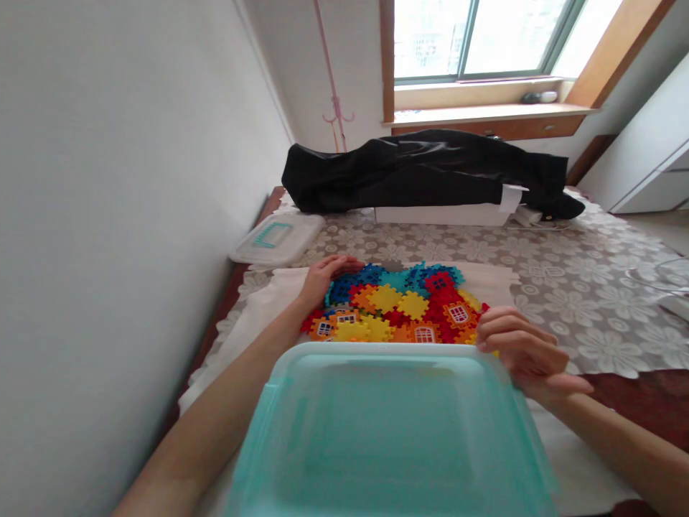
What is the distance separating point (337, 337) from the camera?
357mm

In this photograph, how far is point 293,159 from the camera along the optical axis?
61.2 cm

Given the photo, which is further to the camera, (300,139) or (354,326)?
(300,139)

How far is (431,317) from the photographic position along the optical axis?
0.368m

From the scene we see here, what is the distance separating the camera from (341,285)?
433 mm

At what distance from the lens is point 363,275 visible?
0.430 meters

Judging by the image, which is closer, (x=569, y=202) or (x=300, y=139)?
(x=569, y=202)

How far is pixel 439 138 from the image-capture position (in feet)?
1.666

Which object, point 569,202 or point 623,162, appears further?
point 623,162

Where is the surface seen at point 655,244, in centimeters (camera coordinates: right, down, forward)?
(75.4, -4.5, 43.9)

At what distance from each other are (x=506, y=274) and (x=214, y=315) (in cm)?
60.0

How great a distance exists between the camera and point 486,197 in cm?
44.9

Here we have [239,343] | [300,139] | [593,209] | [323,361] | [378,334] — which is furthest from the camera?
[300,139]

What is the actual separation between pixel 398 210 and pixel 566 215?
0.432m

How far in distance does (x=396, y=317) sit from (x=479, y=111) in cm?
225.5

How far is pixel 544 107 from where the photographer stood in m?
1.444

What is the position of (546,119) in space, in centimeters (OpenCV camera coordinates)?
(148.1, -135.3, 142.3)

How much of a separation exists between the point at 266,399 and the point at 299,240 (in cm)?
45.2

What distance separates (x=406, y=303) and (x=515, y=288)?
24.1 cm

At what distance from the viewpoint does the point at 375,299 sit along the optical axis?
1.243 ft

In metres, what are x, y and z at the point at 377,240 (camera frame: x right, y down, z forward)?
(0.088, -0.062, 0.579)

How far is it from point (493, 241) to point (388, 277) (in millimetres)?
320

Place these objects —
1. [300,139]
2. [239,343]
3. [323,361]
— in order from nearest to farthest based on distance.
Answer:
1. [323,361]
2. [239,343]
3. [300,139]
